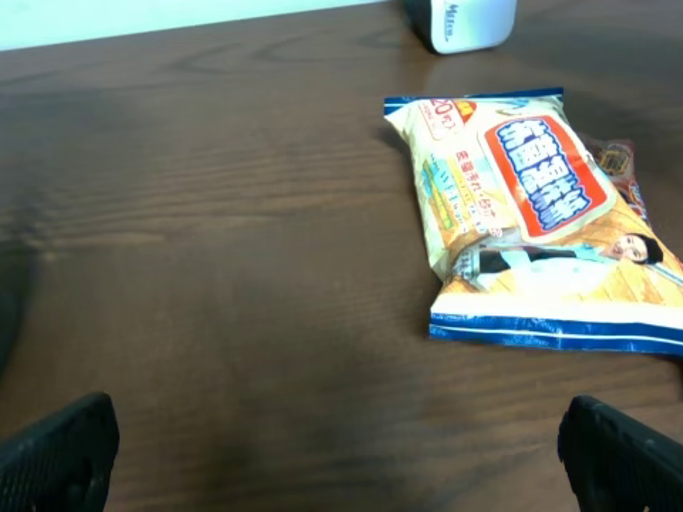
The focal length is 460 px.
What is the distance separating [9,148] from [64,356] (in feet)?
0.75

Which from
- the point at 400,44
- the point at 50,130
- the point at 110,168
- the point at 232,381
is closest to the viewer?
the point at 232,381

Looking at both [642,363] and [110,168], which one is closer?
[642,363]

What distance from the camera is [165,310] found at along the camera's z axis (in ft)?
0.87

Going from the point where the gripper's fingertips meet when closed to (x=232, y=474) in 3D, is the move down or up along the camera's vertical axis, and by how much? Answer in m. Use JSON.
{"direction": "down", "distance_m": 0.064}

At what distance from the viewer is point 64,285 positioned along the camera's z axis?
27.9 cm

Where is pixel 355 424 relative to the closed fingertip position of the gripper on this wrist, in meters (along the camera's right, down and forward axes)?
(0.009, 0.046, 0.124)

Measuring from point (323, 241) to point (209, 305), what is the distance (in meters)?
0.08

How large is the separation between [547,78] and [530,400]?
32.5cm

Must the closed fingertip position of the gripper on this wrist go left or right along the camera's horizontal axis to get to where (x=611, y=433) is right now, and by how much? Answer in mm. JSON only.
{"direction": "right", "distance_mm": 49}

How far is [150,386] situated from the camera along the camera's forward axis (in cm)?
23.4

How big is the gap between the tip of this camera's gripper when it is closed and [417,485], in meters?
0.13

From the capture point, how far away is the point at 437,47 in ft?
1.49

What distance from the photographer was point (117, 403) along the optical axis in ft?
0.75

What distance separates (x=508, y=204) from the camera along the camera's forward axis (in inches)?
10.25

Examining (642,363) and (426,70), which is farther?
(426,70)

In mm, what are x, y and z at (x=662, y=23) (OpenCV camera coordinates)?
(349, -253, 503)

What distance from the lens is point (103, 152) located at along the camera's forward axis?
36.8 cm

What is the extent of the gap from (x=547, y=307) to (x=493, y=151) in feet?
0.36

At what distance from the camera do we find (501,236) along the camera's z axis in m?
0.25

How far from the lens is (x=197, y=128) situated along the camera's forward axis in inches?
15.21

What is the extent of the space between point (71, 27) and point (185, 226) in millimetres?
360

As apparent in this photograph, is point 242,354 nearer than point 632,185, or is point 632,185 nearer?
point 242,354

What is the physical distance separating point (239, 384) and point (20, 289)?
6.16 inches

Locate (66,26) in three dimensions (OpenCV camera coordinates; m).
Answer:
(-0.304, -0.254, 0.501)

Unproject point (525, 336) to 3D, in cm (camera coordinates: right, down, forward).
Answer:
(8.4, 3.7, 21.2)

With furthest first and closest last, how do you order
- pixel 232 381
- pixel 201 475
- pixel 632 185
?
pixel 632 185, pixel 232 381, pixel 201 475
